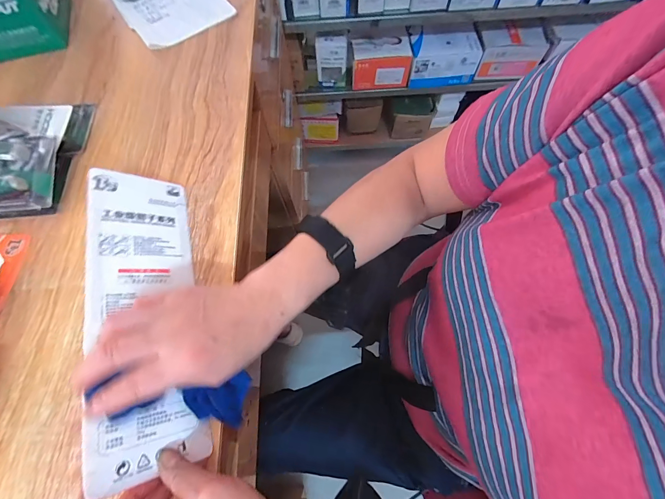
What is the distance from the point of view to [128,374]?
0.203 meters

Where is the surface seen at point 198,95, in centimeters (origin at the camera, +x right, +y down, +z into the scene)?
(-16.9, -19.4, 39.5)

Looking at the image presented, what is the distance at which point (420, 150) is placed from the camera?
0.315m

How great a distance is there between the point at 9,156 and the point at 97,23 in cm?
27.9

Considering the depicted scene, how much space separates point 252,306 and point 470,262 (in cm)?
17.5

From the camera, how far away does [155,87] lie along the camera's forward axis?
0.409m

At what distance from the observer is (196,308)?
227 millimetres

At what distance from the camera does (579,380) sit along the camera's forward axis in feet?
0.596

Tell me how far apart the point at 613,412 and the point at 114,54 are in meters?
0.632

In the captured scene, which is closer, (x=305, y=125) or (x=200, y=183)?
(x=200, y=183)

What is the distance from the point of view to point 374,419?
46.0 cm

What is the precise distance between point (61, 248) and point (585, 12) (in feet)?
3.997

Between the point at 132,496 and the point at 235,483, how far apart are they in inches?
2.74

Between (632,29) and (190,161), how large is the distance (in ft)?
1.230

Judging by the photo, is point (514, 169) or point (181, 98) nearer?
point (514, 169)

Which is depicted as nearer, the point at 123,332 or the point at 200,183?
the point at 123,332

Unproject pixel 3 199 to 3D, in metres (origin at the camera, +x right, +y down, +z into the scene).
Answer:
(-0.338, -0.051, 0.322)

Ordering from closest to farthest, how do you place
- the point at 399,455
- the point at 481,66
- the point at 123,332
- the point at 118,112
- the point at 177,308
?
the point at 123,332 < the point at 177,308 < the point at 118,112 < the point at 399,455 < the point at 481,66

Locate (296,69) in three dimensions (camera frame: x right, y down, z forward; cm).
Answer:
(-10.5, -52.2, 90.6)

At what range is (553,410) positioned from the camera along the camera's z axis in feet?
0.635

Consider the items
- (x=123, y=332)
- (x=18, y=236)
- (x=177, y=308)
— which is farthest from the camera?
(x=18, y=236)

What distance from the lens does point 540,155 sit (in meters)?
0.200

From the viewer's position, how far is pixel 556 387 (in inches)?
7.62
